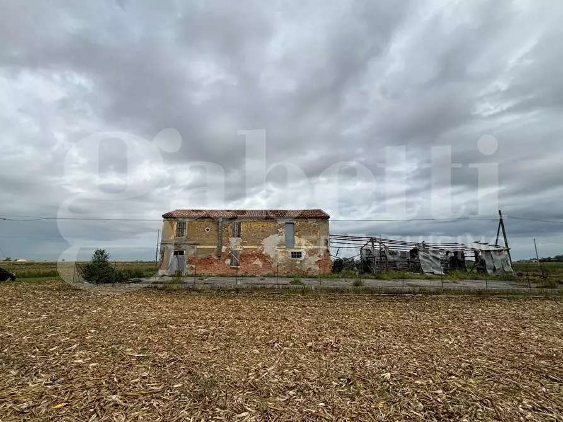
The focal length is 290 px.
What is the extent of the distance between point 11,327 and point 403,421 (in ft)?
27.5

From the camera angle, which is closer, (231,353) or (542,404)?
(542,404)

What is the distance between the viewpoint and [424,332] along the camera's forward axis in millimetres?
6695

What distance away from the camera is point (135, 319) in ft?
25.3

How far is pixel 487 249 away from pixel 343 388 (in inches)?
1113

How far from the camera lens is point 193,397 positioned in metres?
3.58

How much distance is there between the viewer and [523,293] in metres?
13.4

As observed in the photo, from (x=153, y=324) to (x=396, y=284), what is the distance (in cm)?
1412

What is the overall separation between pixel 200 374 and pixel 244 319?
3.46 m

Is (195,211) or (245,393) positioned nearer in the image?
(245,393)

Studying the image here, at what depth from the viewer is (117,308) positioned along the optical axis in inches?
363

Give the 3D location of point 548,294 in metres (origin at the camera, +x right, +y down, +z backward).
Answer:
(12.17, 3.81, -13.45)

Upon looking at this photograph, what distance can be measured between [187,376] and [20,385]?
209 centimetres

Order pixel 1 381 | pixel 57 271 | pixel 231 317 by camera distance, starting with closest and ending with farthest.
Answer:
1. pixel 1 381
2. pixel 231 317
3. pixel 57 271

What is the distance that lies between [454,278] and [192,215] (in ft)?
71.4

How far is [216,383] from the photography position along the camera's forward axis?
12.9ft

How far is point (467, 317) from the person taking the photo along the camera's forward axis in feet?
27.8

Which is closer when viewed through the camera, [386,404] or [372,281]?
[386,404]

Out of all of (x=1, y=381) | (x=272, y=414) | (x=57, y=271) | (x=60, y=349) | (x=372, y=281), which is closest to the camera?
(x=272, y=414)

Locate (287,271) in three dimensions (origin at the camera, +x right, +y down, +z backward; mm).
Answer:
(546, 5273, -25531)

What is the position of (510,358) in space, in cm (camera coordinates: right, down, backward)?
(401, 259, -517)

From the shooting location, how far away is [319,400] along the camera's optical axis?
3.57 metres

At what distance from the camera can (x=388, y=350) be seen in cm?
538
